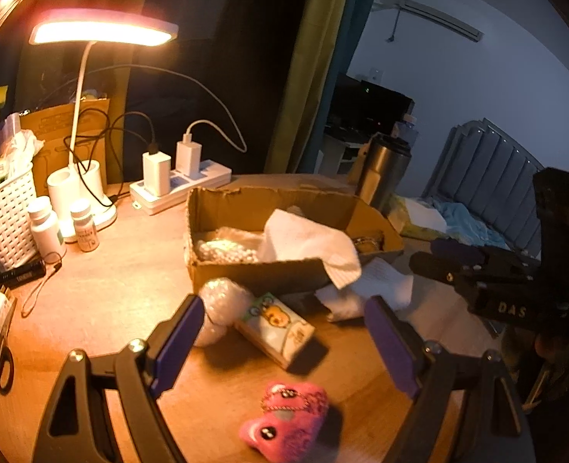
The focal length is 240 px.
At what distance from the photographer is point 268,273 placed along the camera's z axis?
0.214 meters

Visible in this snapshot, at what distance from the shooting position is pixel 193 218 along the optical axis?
28.3cm

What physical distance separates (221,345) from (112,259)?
0.169 m

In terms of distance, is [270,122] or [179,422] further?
[270,122]

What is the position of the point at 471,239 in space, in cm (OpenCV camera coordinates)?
(119.6, 4.4, 116.1)

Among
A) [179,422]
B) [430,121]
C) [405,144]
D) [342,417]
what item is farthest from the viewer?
[430,121]

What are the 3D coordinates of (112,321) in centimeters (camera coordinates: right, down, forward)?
(-16.7, 8.6, 17.0)

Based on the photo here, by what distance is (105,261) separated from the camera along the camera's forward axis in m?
0.222

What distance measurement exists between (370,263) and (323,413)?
6.66 inches

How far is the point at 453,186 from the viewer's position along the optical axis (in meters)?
1.676

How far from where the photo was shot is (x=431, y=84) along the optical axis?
1425 millimetres

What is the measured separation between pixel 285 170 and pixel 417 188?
59.91 inches

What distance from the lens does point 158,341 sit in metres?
0.072

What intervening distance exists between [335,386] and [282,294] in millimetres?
118

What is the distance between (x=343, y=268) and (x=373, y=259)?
69 millimetres

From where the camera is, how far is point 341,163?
1.248 metres

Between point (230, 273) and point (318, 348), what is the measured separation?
0.116 meters

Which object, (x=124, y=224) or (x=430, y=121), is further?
(x=430, y=121)

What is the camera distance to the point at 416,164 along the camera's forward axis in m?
1.820

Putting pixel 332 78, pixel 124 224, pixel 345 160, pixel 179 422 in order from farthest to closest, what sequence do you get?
1. pixel 345 160
2. pixel 332 78
3. pixel 124 224
4. pixel 179 422

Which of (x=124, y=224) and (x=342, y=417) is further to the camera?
(x=124, y=224)

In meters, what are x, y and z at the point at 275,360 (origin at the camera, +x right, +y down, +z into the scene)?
(-0.008, 0.116, 0.189)

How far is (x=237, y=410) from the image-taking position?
147 mm
